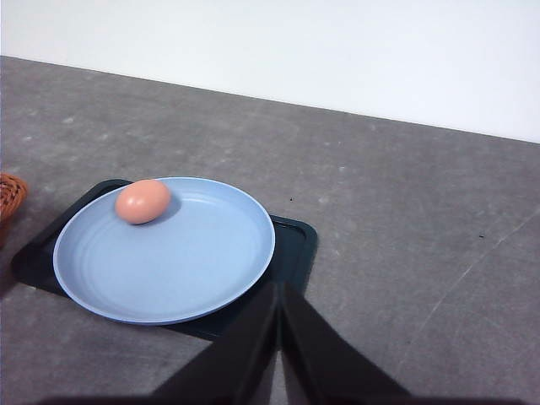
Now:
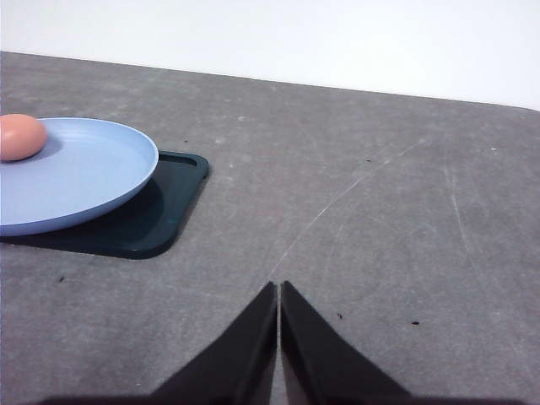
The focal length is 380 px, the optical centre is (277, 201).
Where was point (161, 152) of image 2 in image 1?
[272, 217]
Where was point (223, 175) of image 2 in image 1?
[330, 248]
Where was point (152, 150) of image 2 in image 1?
[268, 225]
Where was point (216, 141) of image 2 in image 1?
[320, 200]
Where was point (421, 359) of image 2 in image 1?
out of view
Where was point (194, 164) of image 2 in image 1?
[303, 235]
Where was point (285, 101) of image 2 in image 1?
[386, 146]
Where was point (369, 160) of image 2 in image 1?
[482, 236]
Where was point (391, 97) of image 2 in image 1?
[501, 142]
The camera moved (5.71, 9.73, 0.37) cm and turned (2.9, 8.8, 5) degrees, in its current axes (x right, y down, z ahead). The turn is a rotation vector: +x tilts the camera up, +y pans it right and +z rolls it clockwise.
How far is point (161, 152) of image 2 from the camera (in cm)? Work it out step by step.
Same point in image 1: (272, 217)
Lens distortion: small
With the camera's turn undone = (272, 217) rotated by (-2.9, -8.8, -5) degrees = (215, 240)
Shift in y = 240 - 152 = 88 px
Pixels from centre = 240 - 201 = 39 px
Depth = (focal length * move down - pixels from centre * move ahead) / shift = (380 * 9.73 - 39 * 0.37) / 88 = (3697.4 - 14.43) / 88 = 3682.97 / 88 = 41.9 cm
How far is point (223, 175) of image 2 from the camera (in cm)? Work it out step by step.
Same point in image 1: (330, 248)
Lens distortion: small
With the camera's turn undone = (330, 248) rotated by (-2.9, -8.8, -5) degrees = (276, 265)
Shift in y = 265 - 175 = 90 px
Pixels from centre = 265 - 201 = 64 px
Depth = (focal length * move down - pixels from centre * move ahead) / shift = (380 * 9.73 - 64 * 0.37) / 90 = (3697.4 - 23.68) / 90 = 3673.72 / 90 = 40.8 cm
